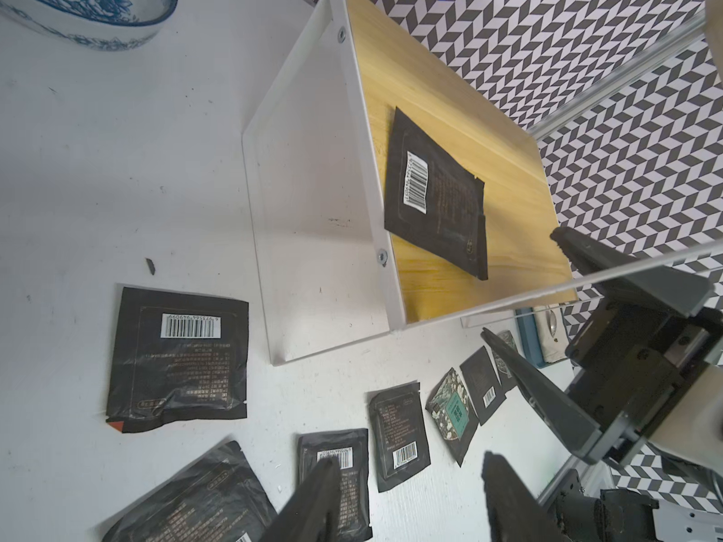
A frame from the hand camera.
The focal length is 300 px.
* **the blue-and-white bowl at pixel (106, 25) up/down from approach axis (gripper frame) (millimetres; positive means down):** -140
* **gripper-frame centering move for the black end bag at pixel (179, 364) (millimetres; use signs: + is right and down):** (-156, 58)
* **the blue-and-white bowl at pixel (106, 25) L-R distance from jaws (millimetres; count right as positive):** -181
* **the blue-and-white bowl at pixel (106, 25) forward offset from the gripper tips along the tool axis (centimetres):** 17.9
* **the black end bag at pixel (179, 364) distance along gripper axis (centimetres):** 11.0
